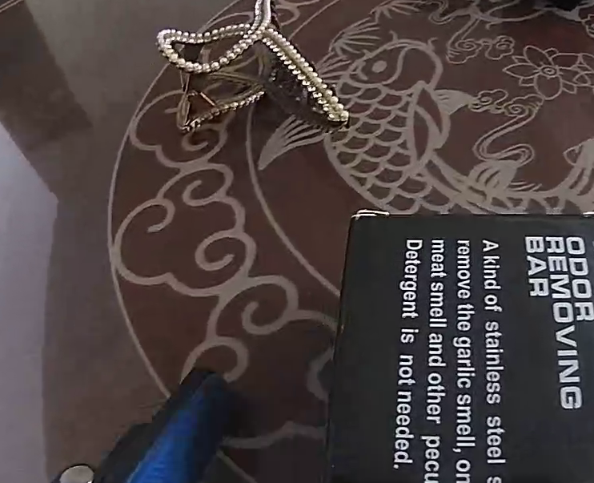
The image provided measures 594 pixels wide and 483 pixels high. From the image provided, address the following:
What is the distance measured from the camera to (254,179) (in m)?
0.16

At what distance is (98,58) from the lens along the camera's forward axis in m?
0.24

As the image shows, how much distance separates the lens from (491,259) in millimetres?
90

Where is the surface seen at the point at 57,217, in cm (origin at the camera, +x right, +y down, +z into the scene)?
(-9.6, -0.9, 17.7)

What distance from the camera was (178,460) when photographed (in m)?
0.09

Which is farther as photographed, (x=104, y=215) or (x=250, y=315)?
(x=104, y=215)

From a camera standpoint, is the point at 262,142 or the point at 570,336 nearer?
the point at 570,336

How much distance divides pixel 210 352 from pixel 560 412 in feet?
0.30

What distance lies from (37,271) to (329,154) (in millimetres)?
115

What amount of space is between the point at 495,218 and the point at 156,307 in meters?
0.10

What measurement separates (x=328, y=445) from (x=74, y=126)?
0.19 metres

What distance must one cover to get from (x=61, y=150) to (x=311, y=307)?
14.2cm

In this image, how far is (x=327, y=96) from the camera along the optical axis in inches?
5.63

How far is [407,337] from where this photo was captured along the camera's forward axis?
85 mm

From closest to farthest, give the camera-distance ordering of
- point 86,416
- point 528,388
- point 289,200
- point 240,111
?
1. point 528,388
2. point 86,416
3. point 289,200
4. point 240,111

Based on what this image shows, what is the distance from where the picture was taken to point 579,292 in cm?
8.1

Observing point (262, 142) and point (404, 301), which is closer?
point (404, 301)

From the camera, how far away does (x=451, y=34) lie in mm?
187

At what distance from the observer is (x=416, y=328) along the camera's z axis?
8.6 centimetres

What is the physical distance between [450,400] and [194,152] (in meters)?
0.13

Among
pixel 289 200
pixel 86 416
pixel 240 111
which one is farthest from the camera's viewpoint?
pixel 240 111

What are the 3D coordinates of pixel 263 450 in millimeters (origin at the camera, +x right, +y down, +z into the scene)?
(-10, 51, 114)

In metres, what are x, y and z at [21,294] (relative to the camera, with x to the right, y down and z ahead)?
(-0.104, 0.019, 0.161)
